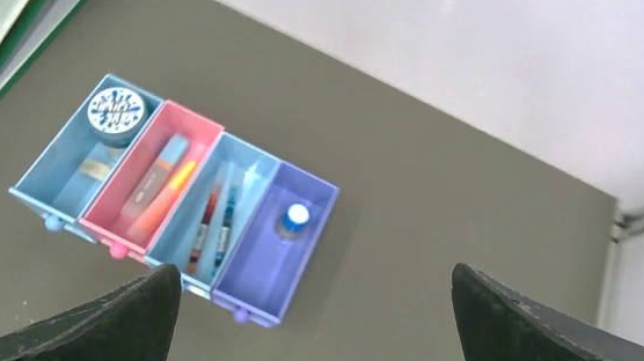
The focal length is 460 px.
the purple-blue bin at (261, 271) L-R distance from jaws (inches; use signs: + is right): -2.9
